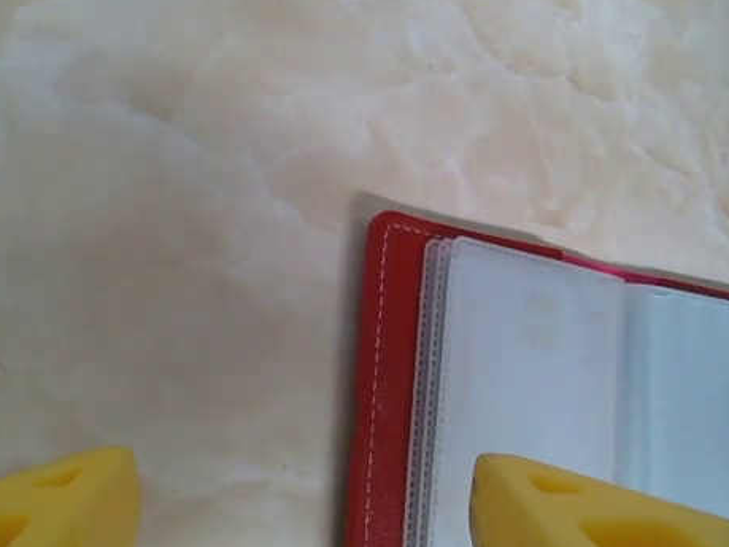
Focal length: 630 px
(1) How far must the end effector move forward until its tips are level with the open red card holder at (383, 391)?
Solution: 3.9 centimetres.
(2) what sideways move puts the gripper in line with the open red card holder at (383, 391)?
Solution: Right 1.7 centimetres.
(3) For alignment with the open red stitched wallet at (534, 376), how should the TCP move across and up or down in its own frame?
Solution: Right 5.5 centimetres / down 2.1 centimetres.
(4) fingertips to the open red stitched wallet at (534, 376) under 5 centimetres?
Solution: No.
